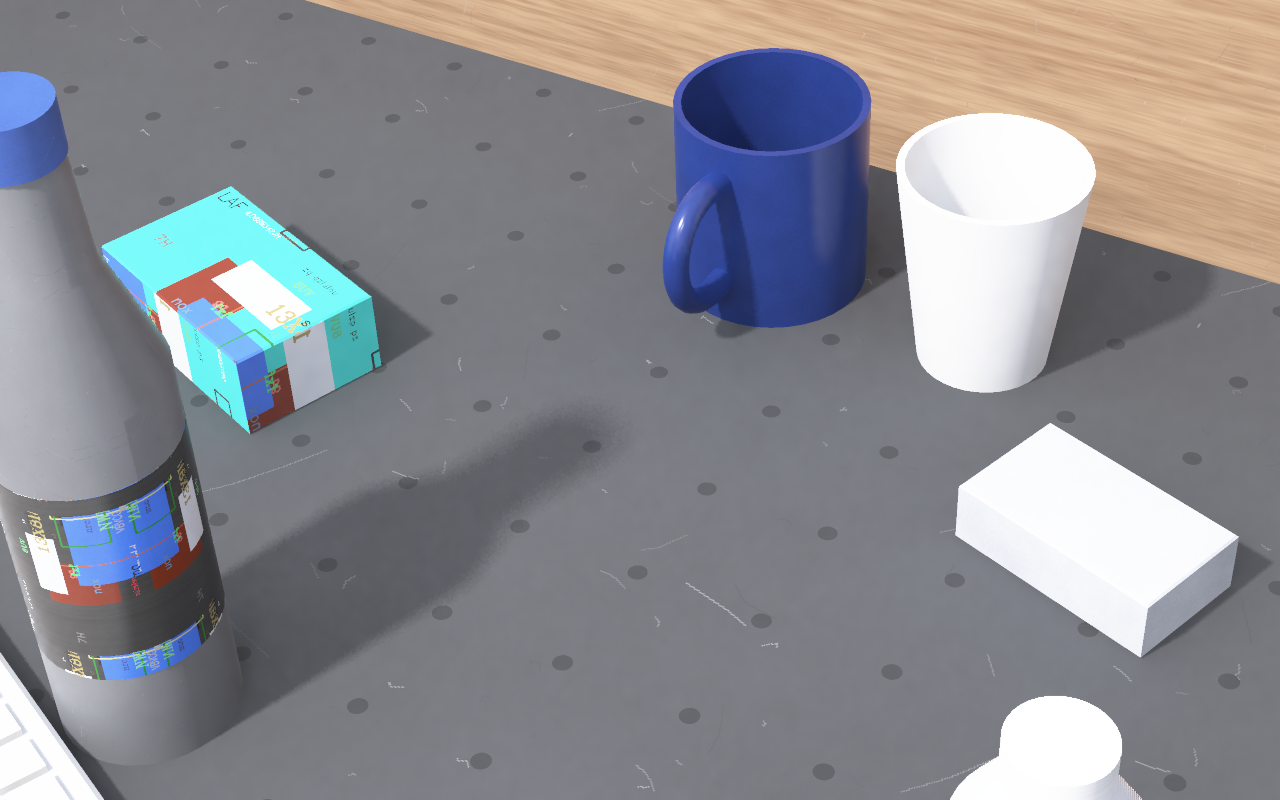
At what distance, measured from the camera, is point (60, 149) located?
61.0cm

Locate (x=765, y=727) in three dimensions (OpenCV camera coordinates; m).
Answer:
(0.040, 0.105, 0.733)

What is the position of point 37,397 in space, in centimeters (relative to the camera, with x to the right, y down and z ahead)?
(-16.8, -0.1, 63.8)

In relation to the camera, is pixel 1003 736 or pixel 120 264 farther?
pixel 120 264

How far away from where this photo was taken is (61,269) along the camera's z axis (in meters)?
0.625

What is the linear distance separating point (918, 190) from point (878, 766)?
0.762ft

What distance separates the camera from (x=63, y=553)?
0.671m

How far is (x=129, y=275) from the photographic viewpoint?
0.879 metres

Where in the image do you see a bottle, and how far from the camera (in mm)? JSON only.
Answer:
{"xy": [100, 472], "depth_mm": 653}

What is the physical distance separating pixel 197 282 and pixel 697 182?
7.64 inches

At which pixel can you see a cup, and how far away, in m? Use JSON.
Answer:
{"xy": [990, 266], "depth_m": 0.808}

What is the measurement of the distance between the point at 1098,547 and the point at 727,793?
151 mm

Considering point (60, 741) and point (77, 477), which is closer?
point (77, 477)

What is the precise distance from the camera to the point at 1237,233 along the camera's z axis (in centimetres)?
107.3

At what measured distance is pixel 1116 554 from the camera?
0.752 metres

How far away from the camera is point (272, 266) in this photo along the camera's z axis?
2.869 ft

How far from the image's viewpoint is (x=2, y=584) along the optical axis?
0.797 meters

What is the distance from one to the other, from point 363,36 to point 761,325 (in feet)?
0.947
